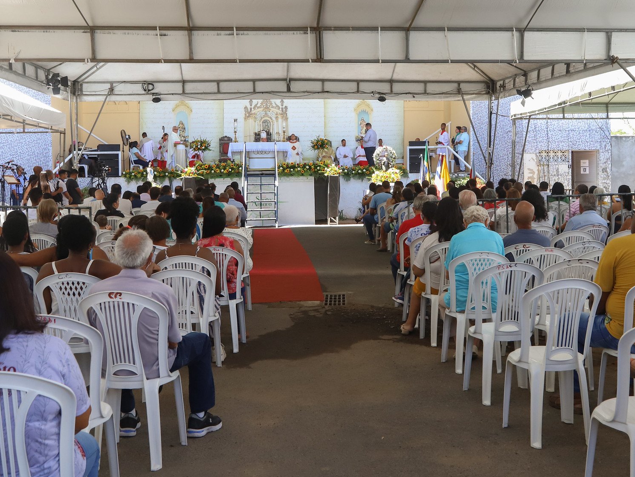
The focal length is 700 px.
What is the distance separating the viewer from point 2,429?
2241 mm

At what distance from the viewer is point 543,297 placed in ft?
15.2

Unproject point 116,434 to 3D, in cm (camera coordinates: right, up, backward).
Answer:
(-106, -103, -379)

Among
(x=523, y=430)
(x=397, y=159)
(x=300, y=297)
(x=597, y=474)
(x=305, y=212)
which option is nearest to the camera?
(x=597, y=474)

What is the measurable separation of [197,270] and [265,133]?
23.9 metres

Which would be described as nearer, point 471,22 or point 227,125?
point 471,22

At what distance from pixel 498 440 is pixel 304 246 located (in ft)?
32.1

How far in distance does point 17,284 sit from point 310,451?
6.58 feet

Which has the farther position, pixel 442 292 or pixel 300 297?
pixel 300 297

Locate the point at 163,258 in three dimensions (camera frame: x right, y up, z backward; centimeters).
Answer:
(-115, -15, -530)

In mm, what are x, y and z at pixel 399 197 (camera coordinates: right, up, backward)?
(1410, 694, -11937)

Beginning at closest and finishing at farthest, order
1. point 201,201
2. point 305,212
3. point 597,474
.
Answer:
point 597,474 → point 201,201 → point 305,212

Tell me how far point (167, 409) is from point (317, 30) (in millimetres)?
6595

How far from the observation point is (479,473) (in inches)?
136

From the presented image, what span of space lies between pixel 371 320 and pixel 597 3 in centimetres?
562

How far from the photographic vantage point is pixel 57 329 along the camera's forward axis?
3.18 m

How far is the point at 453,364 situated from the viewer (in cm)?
541

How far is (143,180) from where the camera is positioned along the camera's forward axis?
18.8 metres

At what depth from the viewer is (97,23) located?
30.9 ft

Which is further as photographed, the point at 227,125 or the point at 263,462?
the point at 227,125

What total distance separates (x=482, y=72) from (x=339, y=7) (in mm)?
6732

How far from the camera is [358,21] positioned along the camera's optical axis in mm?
9647

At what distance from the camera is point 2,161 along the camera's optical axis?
22356 millimetres
